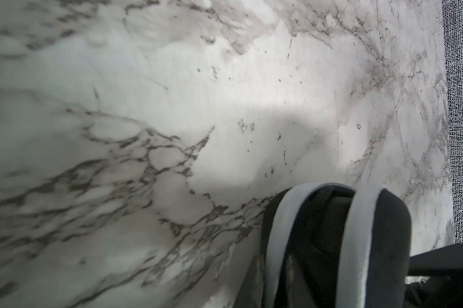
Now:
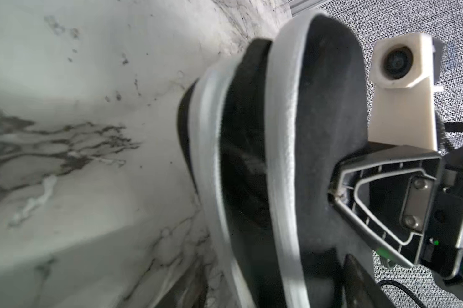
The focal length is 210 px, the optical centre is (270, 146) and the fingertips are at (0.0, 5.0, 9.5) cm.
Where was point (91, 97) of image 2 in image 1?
[257, 177]
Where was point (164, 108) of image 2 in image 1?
[300, 170]
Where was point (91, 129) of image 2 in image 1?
[255, 203]
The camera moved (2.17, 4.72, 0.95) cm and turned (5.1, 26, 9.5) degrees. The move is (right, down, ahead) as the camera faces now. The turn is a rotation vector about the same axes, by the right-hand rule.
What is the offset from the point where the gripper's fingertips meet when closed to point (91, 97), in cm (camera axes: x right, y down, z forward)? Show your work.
Match in image 1: (257, 177)
Lens distortion: small
Corrected for the turn = (257, 177) rotated by (-5.1, -26, -9.5) degrees = (159, 213)
Parallax in y = 213 − 97 = 116 px
Pixels from centre = 213 − 146 = 67 px
Depth = (focal length × move down − pixels from centre × move ahead) ÷ parallax = (210 × 4.72 − 67 × 0.95) ÷ 116 = (991.2 − 63.65) ÷ 116 = 927.55 ÷ 116 = 8.0 cm
Right of the camera ≈ -6.8 cm
Down from the camera ≈ -1.7 cm
Offset = (right, down, depth) − fingertips = (-6.8, -1.7, 8.0) − (0.0, 5.0, 9.5) = (-6.8, -6.7, -1.5) cm
Between the fingers? no
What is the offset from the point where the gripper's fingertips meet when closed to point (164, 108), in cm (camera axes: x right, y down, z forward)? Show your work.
Match in image 1: (300, 170)
Lens distortion: small
Corrected for the turn = (300, 170) rotated by (-5.1, -26, -9.5) degrees = (208, 193)
Parallax in y = 193 − 108 = 85 px
Pixels from centre = 193 − 146 = 47 px
Depth = (focal length × move down − pixels from centre × move ahead) ÷ parallax = (210 × 4.72 − 47 × 0.95) ÷ 85 = (991.2 − 44.65) ÷ 85 = 946.55 ÷ 85 = 11.1 cm
Right of the camera = (x − centre x) × depth ÷ focal length = (164 − 270) × 11.1 ÷ 210 = -5.6 cm
Down from the camera = (y − centre y) × depth ÷ focal length = (108 − 146) × 11.1 ÷ 210 = -2.0 cm
Offset = (right, down, depth) − fingertips = (-5.6, -2.0, 11.1) − (0.0, 5.0, 9.5) = (-5.6, -7.0, 1.6) cm
Between the fingers? no
